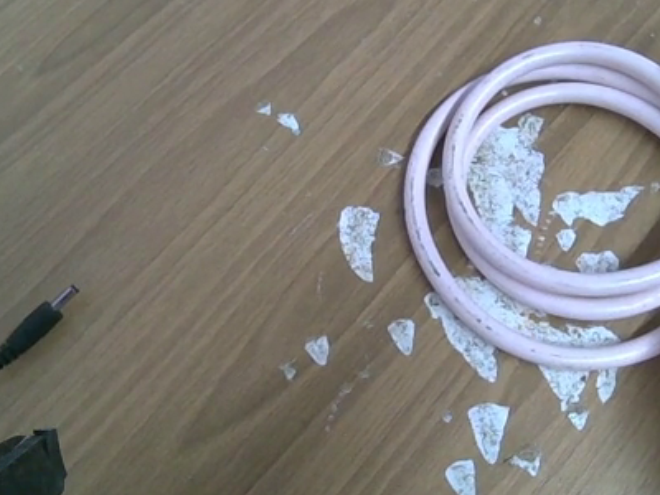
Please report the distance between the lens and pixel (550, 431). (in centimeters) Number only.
19.2

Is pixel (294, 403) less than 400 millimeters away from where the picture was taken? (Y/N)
Y

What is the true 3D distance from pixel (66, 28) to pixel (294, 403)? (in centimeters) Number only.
17.4

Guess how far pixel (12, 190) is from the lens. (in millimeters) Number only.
237

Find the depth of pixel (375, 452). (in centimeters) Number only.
19.5

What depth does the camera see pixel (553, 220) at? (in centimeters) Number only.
21.4

